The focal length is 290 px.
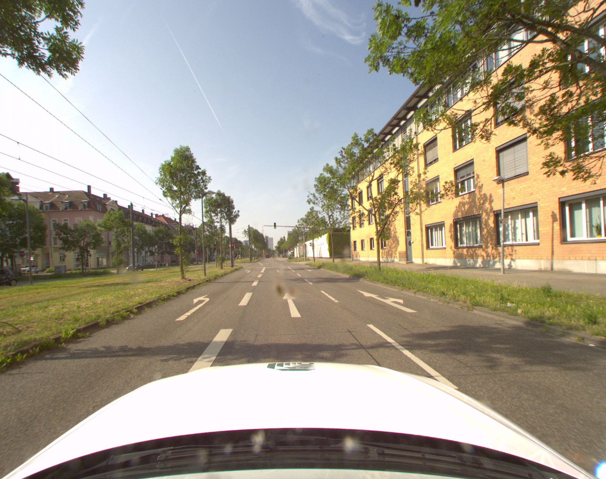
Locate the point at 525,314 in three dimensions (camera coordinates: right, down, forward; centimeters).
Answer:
(460, 155, 619)

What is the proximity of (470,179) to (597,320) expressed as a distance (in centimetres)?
1878

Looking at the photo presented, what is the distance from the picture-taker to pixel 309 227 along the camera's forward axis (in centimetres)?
4148

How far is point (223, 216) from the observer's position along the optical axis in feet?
101

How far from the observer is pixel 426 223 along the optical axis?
24901 millimetres

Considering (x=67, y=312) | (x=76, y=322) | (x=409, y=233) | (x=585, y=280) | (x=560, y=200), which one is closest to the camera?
(x=76, y=322)

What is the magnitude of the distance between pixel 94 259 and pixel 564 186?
7061 centimetres

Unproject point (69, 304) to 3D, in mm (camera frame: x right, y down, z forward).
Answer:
(-7021, 1920, 8125)

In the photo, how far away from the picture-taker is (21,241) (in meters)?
30.9

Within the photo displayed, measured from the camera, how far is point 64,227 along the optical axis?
133 feet

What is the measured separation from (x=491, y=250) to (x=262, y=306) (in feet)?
51.0

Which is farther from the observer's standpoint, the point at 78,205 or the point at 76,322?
the point at 78,205

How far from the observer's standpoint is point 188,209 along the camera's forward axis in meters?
18.1

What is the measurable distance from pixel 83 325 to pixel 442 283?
10.9 metres

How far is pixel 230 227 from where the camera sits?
34.8 meters

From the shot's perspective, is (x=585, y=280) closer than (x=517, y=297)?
No

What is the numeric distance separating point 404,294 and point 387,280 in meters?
3.17

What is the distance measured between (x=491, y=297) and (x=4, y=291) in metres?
21.5

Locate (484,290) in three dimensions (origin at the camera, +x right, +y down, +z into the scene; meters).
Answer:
(5.36, 1.52, 8.84)

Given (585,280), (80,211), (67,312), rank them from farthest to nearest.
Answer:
(80,211), (585,280), (67,312)

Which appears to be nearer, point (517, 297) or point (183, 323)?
point (183, 323)

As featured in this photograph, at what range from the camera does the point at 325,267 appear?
28.4 metres

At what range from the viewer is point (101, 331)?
18.5 ft
